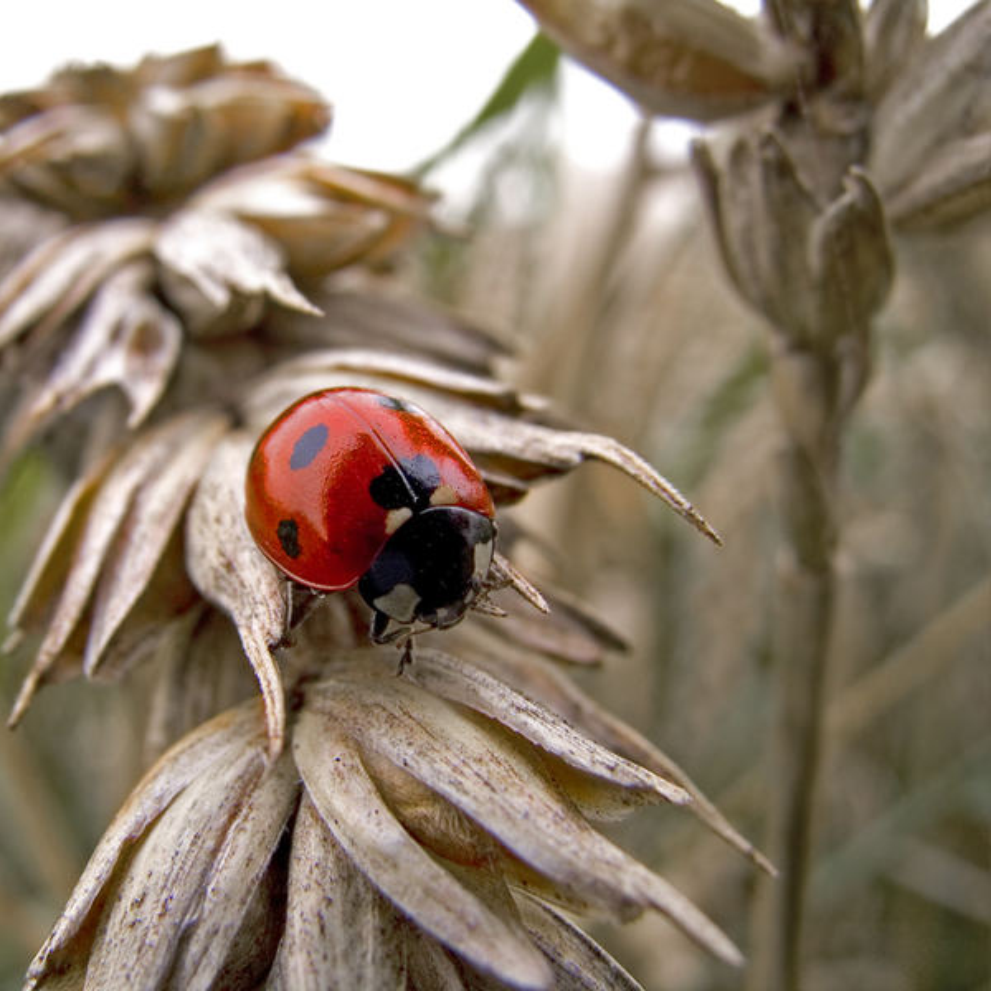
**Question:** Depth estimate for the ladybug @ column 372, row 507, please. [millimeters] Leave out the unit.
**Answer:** 54

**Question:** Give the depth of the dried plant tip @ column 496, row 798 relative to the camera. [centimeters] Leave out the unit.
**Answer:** 4.3

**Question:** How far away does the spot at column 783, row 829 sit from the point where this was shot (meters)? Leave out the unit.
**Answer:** 0.056

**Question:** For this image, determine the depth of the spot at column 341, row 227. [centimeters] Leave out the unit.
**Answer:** 5.9

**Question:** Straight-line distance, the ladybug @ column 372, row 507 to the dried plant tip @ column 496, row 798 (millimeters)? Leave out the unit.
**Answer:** 13

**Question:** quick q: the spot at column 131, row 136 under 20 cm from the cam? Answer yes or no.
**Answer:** yes

